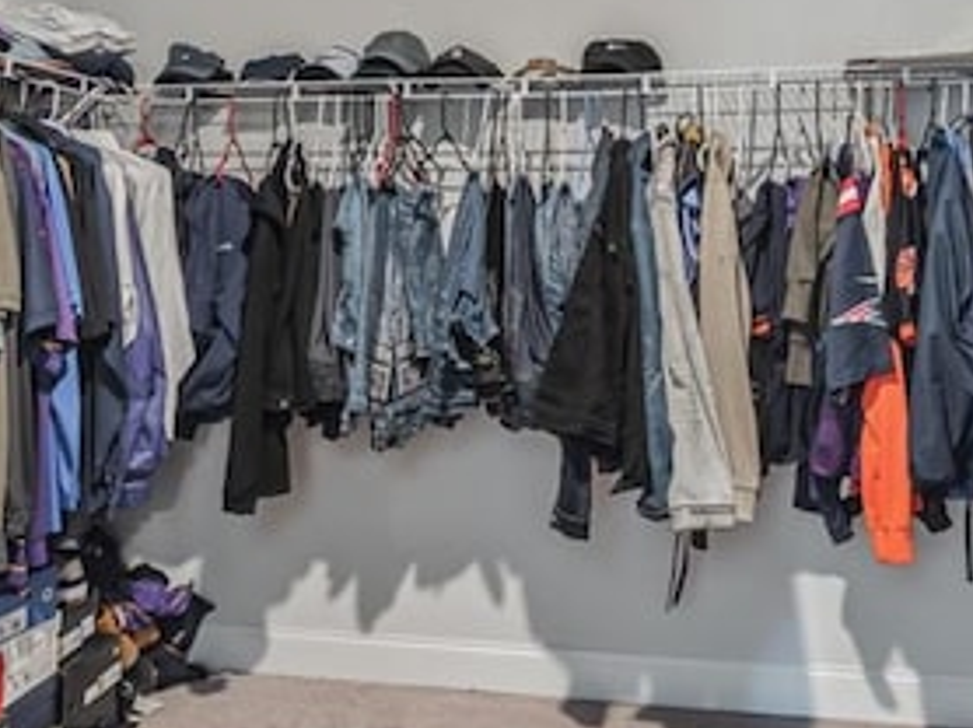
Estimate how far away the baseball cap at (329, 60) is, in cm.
288.4
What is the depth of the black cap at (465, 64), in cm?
278.2
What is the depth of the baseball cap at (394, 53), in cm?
281.0
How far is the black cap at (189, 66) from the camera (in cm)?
296.4
